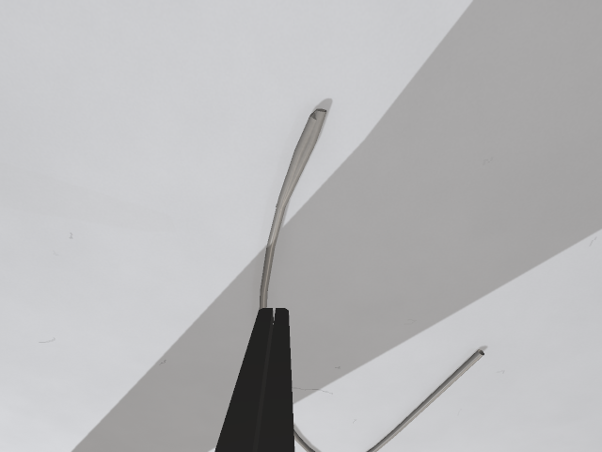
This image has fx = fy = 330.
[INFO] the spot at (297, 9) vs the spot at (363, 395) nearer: spot at (297, 9)
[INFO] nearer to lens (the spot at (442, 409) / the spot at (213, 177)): spot at (213, 177)
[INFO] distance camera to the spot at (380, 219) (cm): 12.2
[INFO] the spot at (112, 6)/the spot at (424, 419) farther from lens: spot at (424, 419)
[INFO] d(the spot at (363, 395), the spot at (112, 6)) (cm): 20.1
